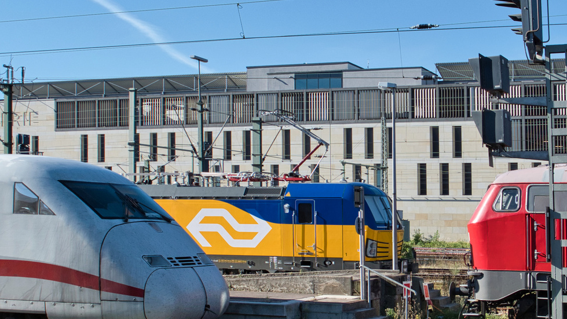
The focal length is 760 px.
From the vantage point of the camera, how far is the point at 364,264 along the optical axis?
15822 millimetres

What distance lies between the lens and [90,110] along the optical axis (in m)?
55.1

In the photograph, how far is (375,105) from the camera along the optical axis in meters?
48.8

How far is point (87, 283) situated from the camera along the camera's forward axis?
37.4 feet

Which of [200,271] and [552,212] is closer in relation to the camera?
[552,212]

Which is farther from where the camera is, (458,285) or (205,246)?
(205,246)

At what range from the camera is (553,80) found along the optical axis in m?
9.23

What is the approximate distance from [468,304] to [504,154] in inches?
287

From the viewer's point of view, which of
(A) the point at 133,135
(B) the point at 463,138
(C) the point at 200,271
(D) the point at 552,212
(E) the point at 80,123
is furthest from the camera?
(E) the point at 80,123

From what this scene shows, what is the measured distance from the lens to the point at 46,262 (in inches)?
457

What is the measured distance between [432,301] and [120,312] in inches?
345

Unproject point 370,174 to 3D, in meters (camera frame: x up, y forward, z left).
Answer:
(-1.04, 51.40, -5.94)

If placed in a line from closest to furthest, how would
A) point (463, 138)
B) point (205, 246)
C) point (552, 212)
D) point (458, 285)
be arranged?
point (552, 212), point (458, 285), point (205, 246), point (463, 138)

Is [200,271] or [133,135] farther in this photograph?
[133,135]

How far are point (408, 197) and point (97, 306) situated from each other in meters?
38.0

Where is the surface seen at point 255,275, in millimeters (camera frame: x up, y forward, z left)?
(-2993, 19479, 712)

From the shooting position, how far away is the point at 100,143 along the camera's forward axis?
54.5m

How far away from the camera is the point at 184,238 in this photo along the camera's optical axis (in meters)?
12.8

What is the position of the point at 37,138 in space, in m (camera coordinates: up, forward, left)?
(1.44, 54.61, 17.38)

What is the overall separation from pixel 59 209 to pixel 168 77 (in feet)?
153

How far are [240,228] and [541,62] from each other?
15.2 metres

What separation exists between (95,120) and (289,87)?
14.1m

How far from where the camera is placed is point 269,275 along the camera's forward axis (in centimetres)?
1812
